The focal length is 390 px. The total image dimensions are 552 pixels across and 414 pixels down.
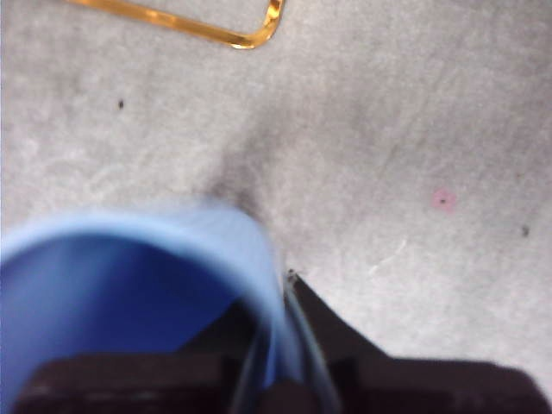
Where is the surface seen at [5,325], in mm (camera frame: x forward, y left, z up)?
(122, 87, -38)

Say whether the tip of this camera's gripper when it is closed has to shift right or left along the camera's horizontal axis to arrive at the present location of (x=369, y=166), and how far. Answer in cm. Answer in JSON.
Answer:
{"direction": "right", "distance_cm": 4.1}

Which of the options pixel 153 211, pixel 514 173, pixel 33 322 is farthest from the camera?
pixel 153 211

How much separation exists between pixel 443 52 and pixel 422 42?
10 millimetres

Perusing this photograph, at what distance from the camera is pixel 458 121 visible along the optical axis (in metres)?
0.17

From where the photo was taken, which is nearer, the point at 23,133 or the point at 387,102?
the point at 387,102

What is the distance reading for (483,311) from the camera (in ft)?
0.60

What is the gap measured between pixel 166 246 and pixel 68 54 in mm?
108

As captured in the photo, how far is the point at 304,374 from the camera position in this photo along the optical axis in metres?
0.09

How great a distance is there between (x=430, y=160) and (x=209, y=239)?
105 millimetres

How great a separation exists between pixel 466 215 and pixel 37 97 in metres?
0.22

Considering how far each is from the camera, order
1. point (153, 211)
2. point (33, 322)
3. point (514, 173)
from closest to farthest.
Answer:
point (33, 322), point (514, 173), point (153, 211)

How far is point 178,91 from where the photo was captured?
0.19 meters

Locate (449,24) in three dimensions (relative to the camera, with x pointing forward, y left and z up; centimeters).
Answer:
(16.8, -7.2, 7.8)

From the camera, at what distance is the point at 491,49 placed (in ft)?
0.55

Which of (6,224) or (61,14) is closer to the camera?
(61,14)

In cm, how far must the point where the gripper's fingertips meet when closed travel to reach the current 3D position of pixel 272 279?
0.4

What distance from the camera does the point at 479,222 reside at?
17.7 centimetres

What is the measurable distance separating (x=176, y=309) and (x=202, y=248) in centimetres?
5.0

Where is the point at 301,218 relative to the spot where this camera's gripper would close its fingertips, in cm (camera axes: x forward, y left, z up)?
(5.5, -0.9, 2.0)

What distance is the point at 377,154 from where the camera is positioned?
180 millimetres

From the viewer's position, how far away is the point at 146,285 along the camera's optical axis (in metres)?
0.17

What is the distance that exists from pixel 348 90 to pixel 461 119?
52 millimetres

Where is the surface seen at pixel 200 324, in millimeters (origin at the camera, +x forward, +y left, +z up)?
(181, 38, -55)

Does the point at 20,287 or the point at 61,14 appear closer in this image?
the point at 20,287

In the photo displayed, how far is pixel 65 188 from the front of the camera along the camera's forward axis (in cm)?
20.5

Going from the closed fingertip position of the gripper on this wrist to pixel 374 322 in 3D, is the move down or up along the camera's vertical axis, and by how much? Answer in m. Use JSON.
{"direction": "down", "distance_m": 0.031}
